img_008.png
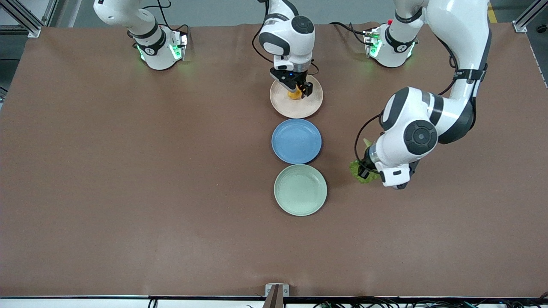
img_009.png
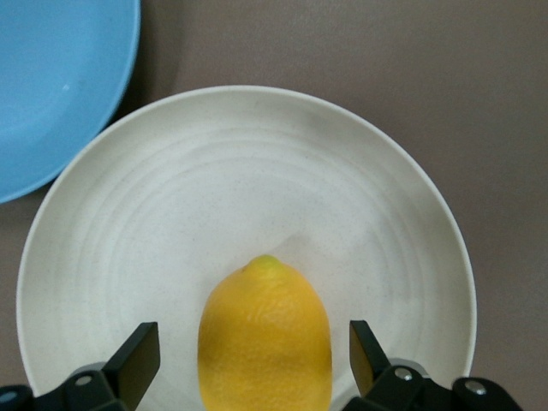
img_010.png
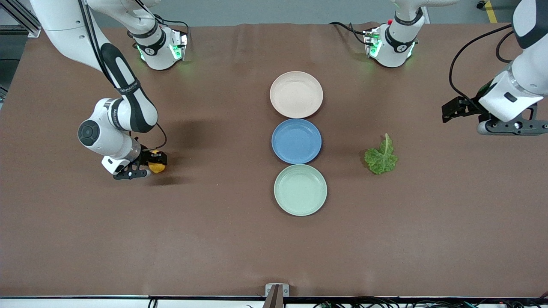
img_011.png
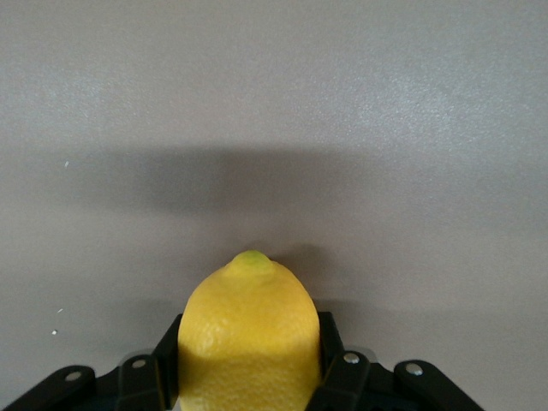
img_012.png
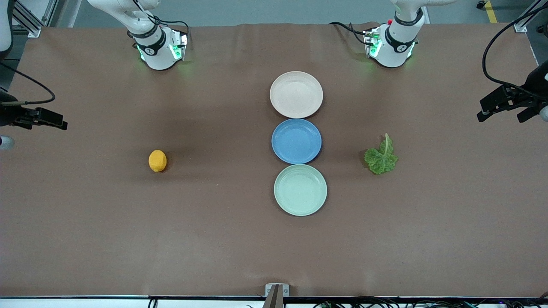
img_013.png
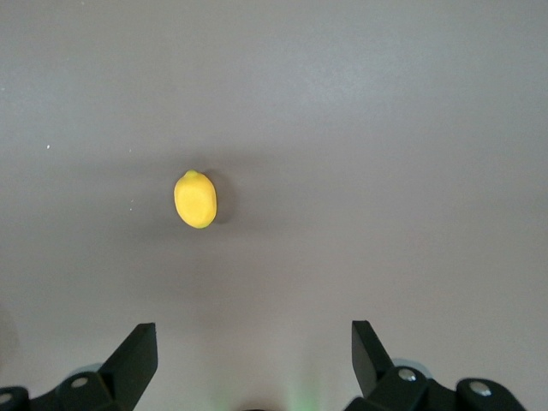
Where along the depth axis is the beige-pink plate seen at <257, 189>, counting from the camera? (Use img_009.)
Roughly 6.7 in.

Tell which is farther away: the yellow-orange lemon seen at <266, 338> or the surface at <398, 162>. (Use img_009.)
The surface at <398, 162>.

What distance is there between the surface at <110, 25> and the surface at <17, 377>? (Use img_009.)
Roughly 7.9 in.

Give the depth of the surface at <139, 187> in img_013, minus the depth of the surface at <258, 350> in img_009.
16.3 in.

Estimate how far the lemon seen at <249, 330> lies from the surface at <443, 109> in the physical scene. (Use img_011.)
Roughly 4.8 in.

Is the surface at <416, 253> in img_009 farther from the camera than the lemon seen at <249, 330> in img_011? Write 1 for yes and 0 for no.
1

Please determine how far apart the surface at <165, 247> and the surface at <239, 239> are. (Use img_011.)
Roughly 1.6 in.

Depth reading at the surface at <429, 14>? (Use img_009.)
Roughly 6.8 in.

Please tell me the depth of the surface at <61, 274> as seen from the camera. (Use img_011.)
Roughly 7.2 in.

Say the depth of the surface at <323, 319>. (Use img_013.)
Roughly 24.0 in.

